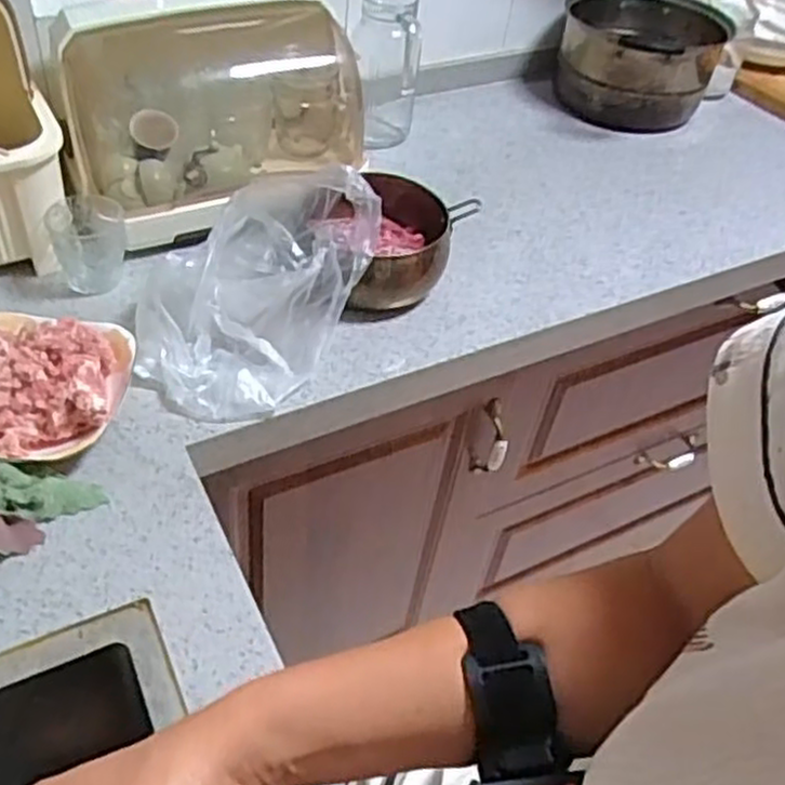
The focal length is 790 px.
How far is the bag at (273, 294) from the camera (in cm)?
77.9
